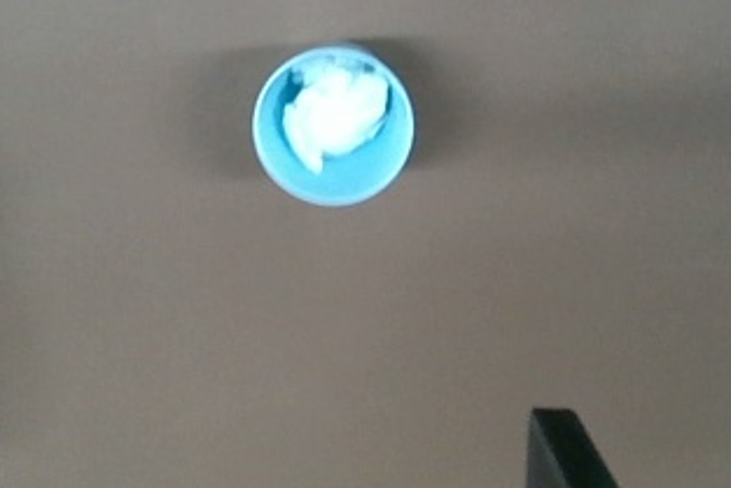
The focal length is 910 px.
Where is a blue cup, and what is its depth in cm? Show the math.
Position in the image: (356, 176)
Opposite edges: (277, 70), (389, 182)
Apparent size = sqrt((389 - 277)^2 + (182 - 70)^2) = 158 px
True size ≈ 8.3 cm
Depth = focal length * true size / apparent size = 910 * 8.3 / 158 = 47.8 cm
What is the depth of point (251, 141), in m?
0.524
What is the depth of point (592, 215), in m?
0.526
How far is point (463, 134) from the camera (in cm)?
51.8
